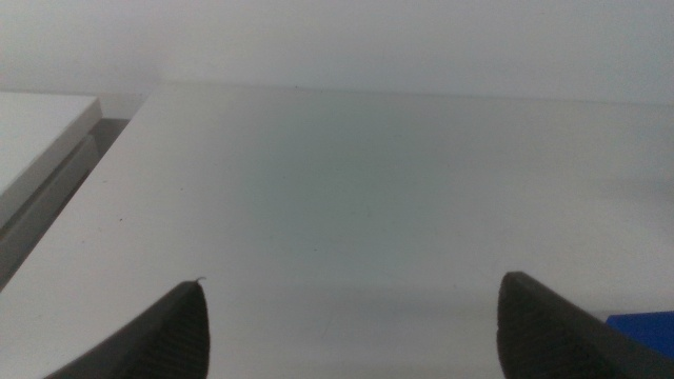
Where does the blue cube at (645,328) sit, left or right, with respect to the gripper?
right
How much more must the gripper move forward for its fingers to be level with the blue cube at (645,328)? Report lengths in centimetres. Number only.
11.1
